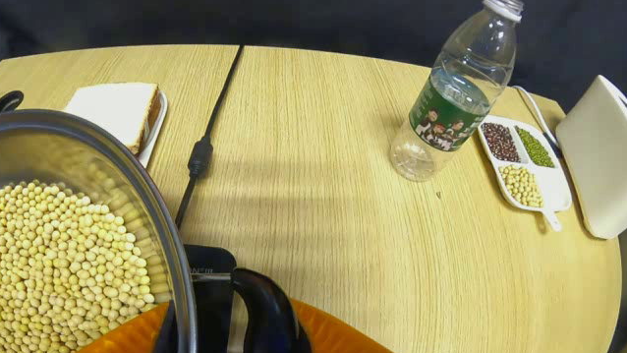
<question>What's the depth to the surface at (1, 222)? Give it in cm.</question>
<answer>15.0cm</answer>
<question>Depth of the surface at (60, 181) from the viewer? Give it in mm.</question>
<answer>175mm</answer>
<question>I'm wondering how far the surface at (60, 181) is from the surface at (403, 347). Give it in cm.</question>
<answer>29.6cm</answer>
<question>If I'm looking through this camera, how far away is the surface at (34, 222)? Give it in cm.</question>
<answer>15.9cm</answer>
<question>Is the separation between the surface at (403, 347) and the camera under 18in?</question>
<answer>Yes</answer>
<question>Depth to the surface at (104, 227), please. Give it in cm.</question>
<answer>17.3cm</answer>
